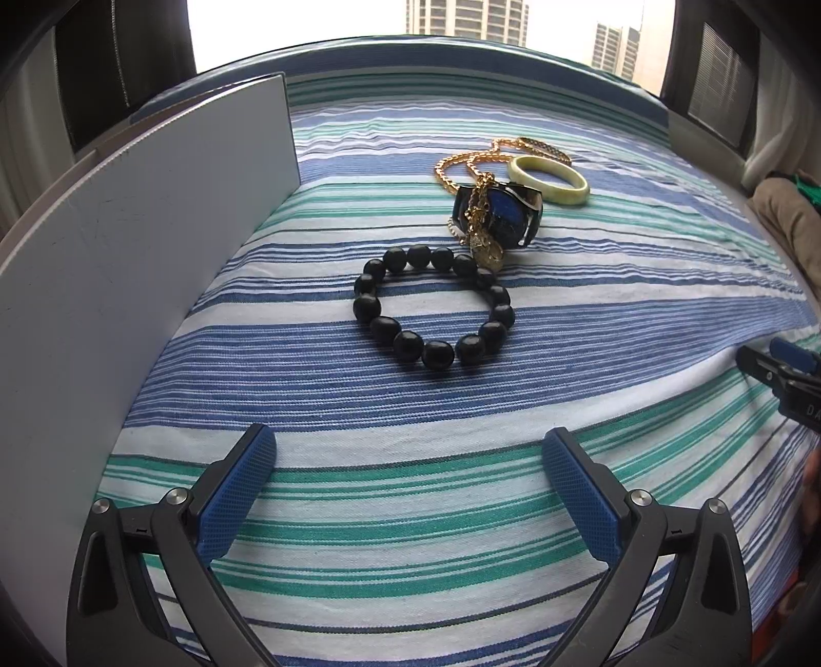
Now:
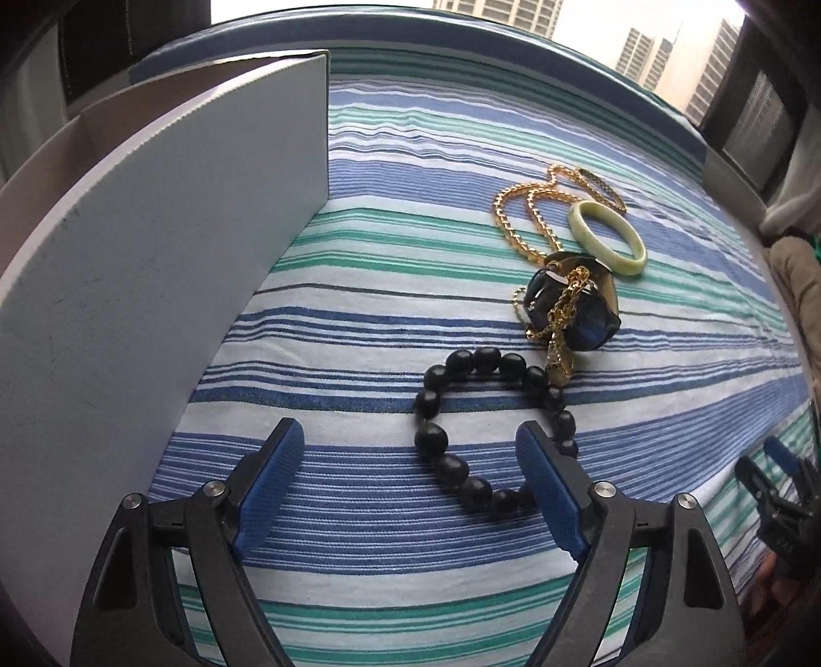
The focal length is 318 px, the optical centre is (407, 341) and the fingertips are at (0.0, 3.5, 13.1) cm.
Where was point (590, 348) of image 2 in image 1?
[521, 245]
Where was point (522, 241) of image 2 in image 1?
[456, 185]
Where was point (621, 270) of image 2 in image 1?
[562, 200]
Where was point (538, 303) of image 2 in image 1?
[459, 212]
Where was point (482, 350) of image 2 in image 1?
[413, 248]
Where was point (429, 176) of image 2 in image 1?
[382, 160]
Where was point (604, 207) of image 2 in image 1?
[544, 159]
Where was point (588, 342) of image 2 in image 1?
[515, 236]
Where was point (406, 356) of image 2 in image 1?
[353, 264]
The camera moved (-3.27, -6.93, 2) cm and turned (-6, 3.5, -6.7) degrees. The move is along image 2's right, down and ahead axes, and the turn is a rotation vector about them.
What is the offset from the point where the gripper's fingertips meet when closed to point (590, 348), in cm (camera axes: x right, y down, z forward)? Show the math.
Match in image 1: (521, 245)
Lens distortion: too large to triangulate
Depth by eye ~ 14.0 cm
Right of the camera ~ 9.1 cm
Down from the camera ~ 0.4 cm
Offset = (right, down, depth) - fingertips = (9.1, 0.4, 14.0) - (0.0, 3.5, 13.1) = (9.1, -3.1, 0.9) cm
Would the fingertips close on that exact spot? no
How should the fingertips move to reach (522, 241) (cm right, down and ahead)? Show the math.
Match in image 1: (456, 185)
Lens distortion: too large to triangulate
Depth by eye ~ 18.4 cm
Right of the camera ~ 7.2 cm
Down from the camera ~ -6.3 cm
Offset = (right, down, depth) - fingertips = (7.2, -6.3, 18.4) - (0.0, 3.5, 13.1) = (7.2, -9.8, 5.3) cm
Would the fingertips close on that exact spot? no
